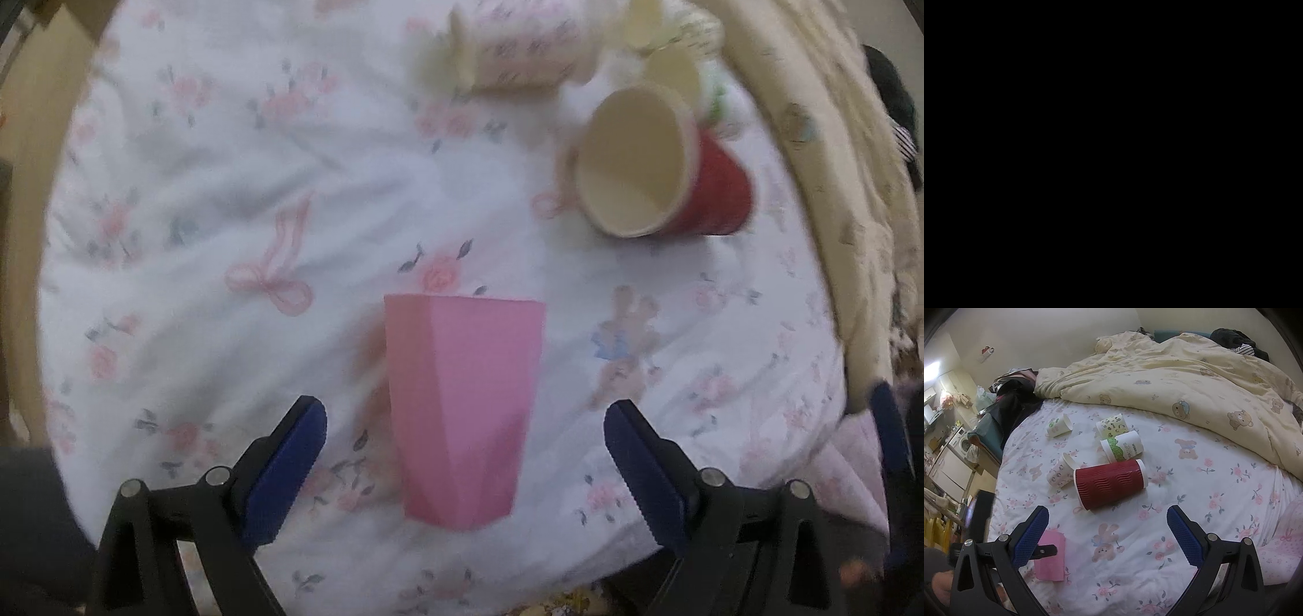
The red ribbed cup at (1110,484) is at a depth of 25.1 cm.
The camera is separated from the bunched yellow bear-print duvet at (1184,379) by 36.3 cm.
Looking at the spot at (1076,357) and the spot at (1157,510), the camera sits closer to the spot at (1157,510).
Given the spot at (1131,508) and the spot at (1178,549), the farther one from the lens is the spot at (1131,508).
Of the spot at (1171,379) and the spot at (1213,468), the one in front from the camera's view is the spot at (1213,468).
